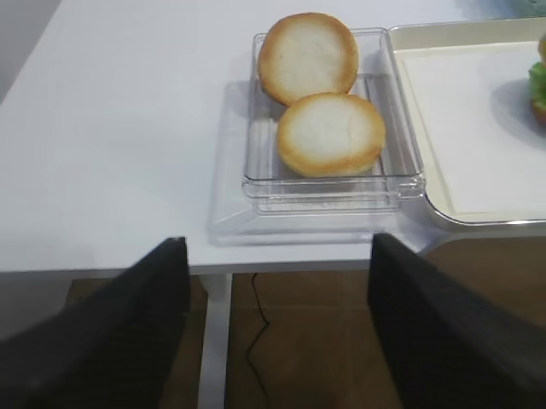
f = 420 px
**The spot at (x=462, y=267) further away than the spot at (x=485, y=111)? Reply YES or NO.**
YES.

**quick q: the spot at (x=296, y=247) under 20 centimeters from the cam? Reply YES or NO.**
NO.

**What is the distance between the camera and the spot at (x=159, y=310), in cm?**
9.6 centimeters.

**Checking: how far is the spot at (x=467, y=283) from my camera right now, in cm?**
114.4 centimeters.

**How far is the spot at (x=239, y=219) from where the picture was taken, in cm?**
34.9 centimeters.

**Calculate the distance from the spot at (x=462, y=267) to the spot at (x=467, y=283). [cm]**
4.5 centimeters.

**Is distance camera to the spot at (x=220, y=270) smaller than 20 centimeters? Reply YES or NO.**
NO.

